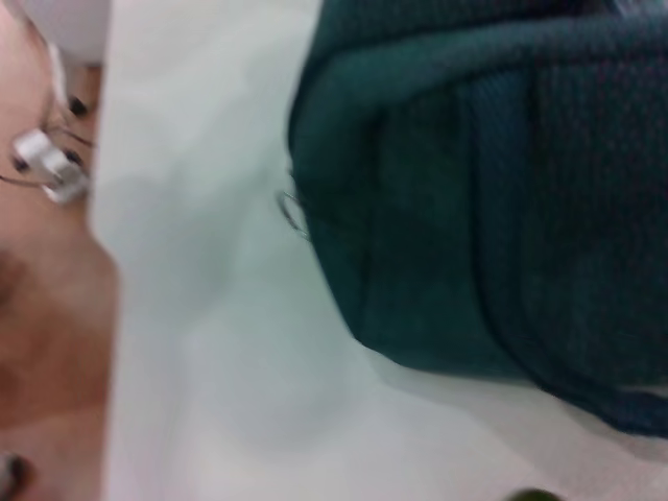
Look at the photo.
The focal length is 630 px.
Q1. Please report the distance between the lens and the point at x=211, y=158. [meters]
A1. It's about 0.420 meters away.

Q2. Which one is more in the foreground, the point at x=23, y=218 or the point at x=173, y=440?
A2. The nearer one is the point at x=173, y=440.

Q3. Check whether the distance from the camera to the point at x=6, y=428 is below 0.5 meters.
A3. no

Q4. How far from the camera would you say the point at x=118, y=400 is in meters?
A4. Roughly 0.340 meters from the viewpoint.

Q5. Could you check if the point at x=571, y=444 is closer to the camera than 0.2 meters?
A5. no

